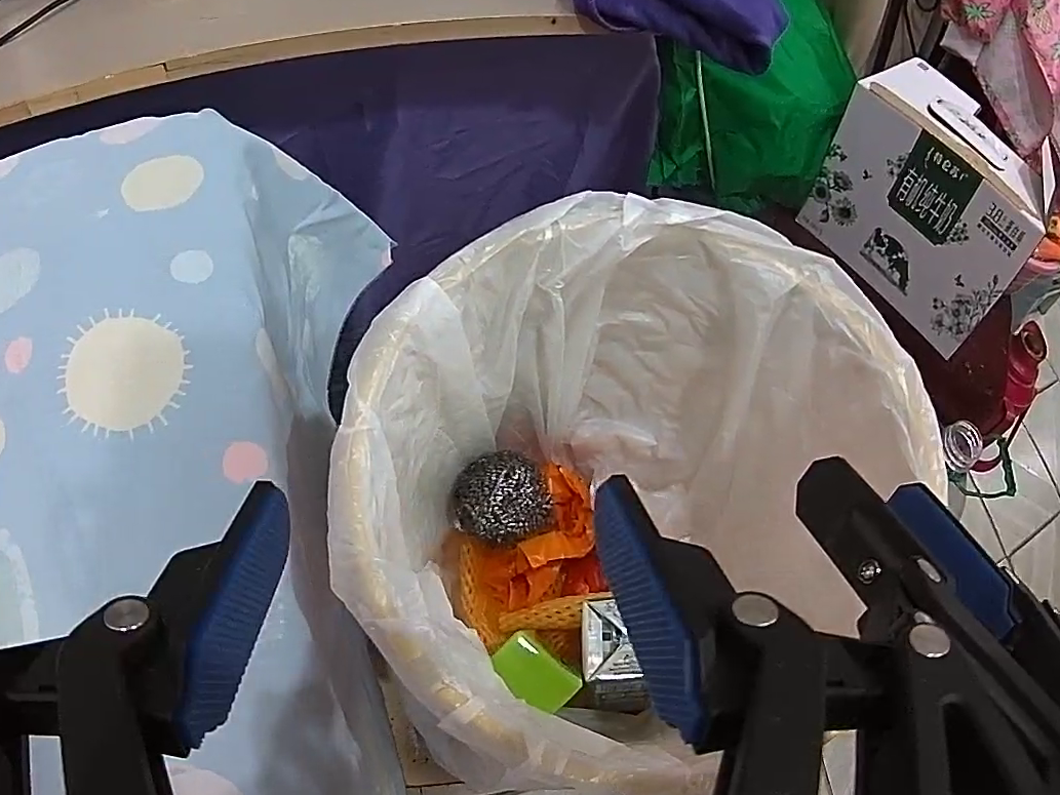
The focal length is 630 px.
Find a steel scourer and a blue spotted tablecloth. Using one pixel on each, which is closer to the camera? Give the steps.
Steel scourer: at (504, 495), depth ≈ 35.2 cm
Blue spotted tablecloth: at (25, 477), depth ≈ 22.8 cm
Comparison: 22.8 < 35.2
Closer to the camera: blue spotted tablecloth
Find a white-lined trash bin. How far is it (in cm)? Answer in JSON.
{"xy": [694, 313], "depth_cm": 31.0}
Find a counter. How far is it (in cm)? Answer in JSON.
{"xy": [230, 15], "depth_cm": 42.5}
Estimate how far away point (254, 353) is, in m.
0.282
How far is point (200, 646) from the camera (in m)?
0.073
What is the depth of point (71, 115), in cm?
38.9
